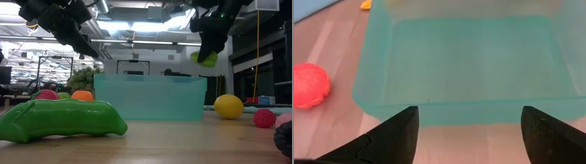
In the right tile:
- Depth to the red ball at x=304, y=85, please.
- Depth: 24.3 centimetres.
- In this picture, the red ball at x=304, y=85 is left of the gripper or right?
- Should be left.
